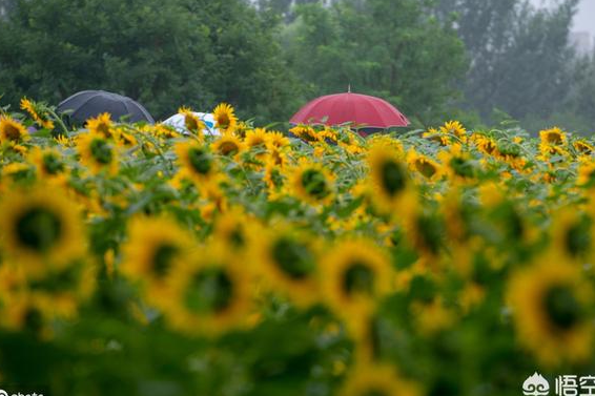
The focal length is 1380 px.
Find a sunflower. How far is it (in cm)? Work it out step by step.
Location: (552, 310)
Endpoints: (537, 259), (567, 361)
Apparent size = √((567 − 537)² + (361 − 259)²) = 106 px
Real size ≈ 20.8 cm
Depth = focal length × real size ÷ apparent size = 1380 × 20.8 ÷ 106 = 270.8 cm
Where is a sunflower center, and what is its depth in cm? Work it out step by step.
Location: (38, 229)
Endpoints: (15, 225), (60, 232)
Apparent size = √((60 − 15)² + (232 − 225)²) = 46 px
Real size ≈ 9.2 cm
Depth = focal length × real size ÷ apparent size = 1380 × 9.2 ÷ 46 = 276.0 cm
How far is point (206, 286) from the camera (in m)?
2.699
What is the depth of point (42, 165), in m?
3.394
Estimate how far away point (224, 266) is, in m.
2.729
